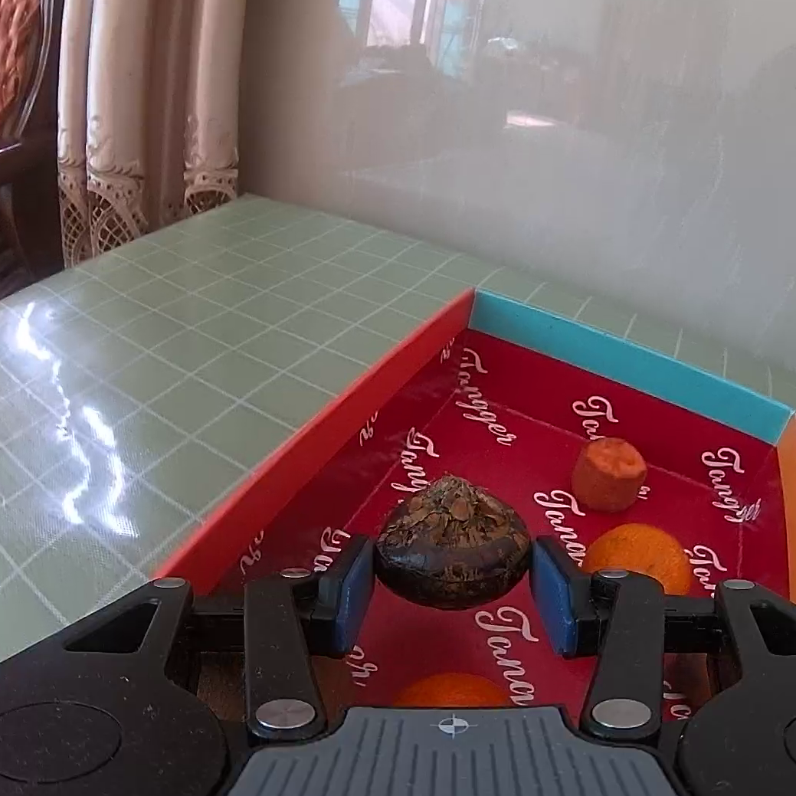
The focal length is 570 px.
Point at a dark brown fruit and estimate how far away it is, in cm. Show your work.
Location: (452, 541)
Opposite edges: (392, 511), (512, 588)
Size in the image = sqrt((512 - 392)^2 + (588 - 511)^2) = 143 px
True size: about 3.4 cm
Distance from the camera = focal length * true size / size in the image = 570 * 3.4 / 143 = 13.6 cm
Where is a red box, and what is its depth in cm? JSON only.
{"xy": [635, 358], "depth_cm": 24.2}
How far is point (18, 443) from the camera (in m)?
0.20
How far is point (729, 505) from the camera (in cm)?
24.5
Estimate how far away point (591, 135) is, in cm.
39.6
